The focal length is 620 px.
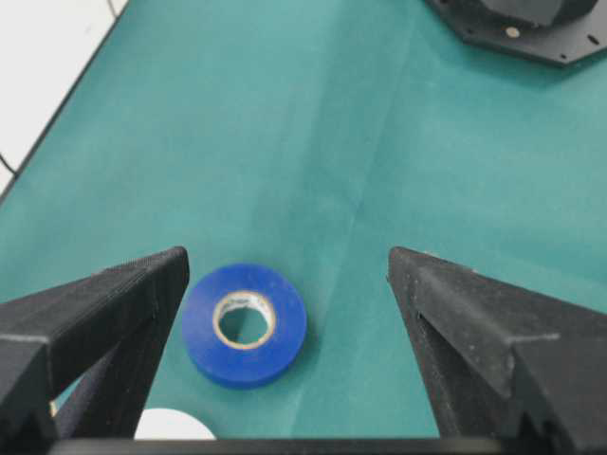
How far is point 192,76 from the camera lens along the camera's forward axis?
466mm

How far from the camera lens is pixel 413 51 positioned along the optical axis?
19.92 inches

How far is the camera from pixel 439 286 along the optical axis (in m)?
0.117

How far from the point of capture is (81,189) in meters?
0.408

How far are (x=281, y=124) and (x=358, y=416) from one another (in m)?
0.216

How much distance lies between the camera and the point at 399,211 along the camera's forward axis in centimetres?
42.6

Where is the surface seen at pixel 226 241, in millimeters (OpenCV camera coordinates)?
(-49, 3, 401)

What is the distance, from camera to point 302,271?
1.299 ft

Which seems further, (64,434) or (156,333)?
(156,333)

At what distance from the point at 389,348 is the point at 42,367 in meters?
0.310

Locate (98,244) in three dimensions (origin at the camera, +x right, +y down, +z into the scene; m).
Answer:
(-0.129, 0.005, 0.390)

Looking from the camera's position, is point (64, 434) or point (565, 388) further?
point (64, 434)

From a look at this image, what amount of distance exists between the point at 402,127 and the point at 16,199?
0.276 meters

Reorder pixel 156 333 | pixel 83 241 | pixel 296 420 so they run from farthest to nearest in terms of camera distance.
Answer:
pixel 83 241 → pixel 296 420 → pixel 156 333

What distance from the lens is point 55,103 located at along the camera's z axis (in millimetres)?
436

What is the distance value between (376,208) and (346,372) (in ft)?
0.393

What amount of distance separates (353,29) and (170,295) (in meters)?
0.419

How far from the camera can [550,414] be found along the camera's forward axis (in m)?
0.078

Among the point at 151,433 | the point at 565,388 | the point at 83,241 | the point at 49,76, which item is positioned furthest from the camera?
the point at 49,76

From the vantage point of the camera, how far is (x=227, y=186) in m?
0.422

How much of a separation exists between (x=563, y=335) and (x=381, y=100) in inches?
16.00

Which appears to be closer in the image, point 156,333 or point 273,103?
point 156,333

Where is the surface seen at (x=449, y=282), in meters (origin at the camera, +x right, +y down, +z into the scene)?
(0.028, 0.009, 0.115)
